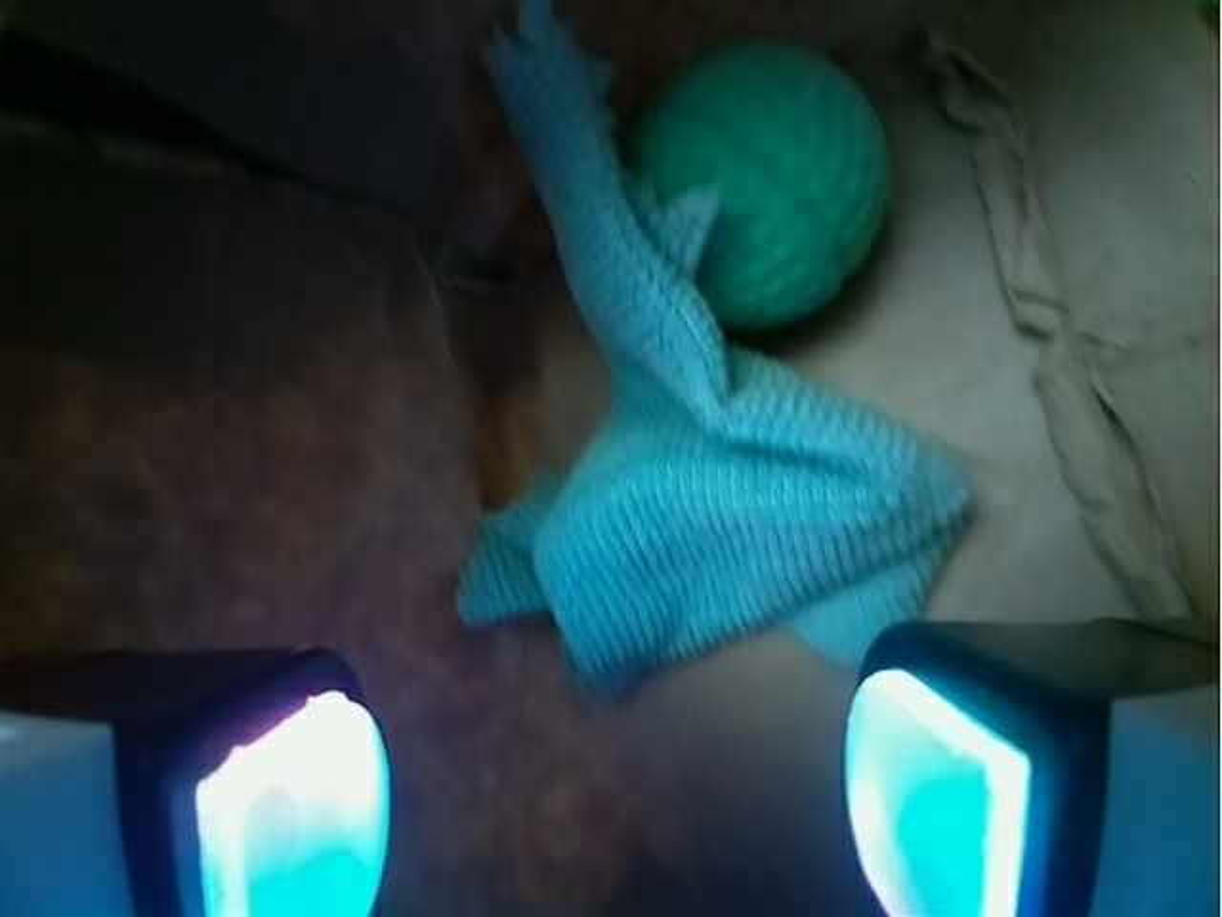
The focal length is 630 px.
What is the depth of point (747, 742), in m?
0.111
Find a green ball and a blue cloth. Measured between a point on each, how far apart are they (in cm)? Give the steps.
Green ball: pixel (768, 176), depth ≈ 8.6 cm
Blue cloth: pixel (736, 526), depth ≈ 9.4 cm
Difference in the image plane ≈ 4.9 cm
Depth difference = 9.4 - 8.6 = 0.8 cm
Distance = √(difference in the image plane² + depth difference²) = √(4.9² + 0.8²) = 5.0 cm
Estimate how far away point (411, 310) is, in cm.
11.3
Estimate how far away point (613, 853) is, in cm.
11.4
